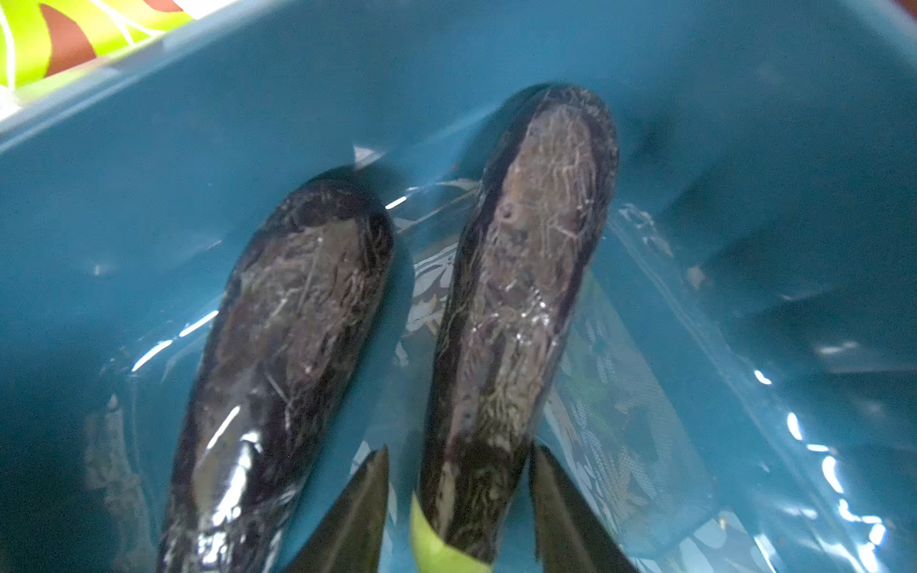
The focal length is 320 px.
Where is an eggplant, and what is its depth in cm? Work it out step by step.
Pixel: (526, 297)
Edge pixels: (445, 304), (565, 342)
Size in pixels = sqrt((565 - 445)^2 + (342 - 304)^2) = 126 px
Actual size ≈ 3.5 cm
Depth = focal length * actual size / size in pixels = 320 * 3.5 / 126 = 8.9 cm
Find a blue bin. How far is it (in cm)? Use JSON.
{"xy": [743, 148], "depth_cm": 8.4}
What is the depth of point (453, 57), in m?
0.094
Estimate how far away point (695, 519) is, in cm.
10.5
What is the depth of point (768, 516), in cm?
10.3
